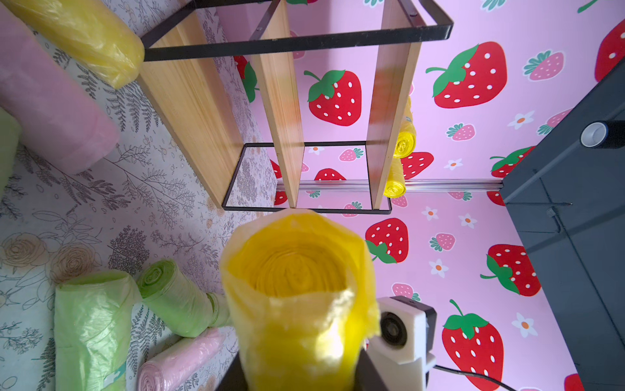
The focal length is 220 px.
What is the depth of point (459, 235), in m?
0.799
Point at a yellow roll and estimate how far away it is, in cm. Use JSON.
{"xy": [395, 182], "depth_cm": 40.6}
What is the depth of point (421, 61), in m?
0.548
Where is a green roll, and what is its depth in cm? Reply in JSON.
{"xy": [94, 300], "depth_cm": 19.8}
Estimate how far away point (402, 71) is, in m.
0.245
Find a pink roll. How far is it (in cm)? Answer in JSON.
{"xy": [70, 132], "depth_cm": 17.6}
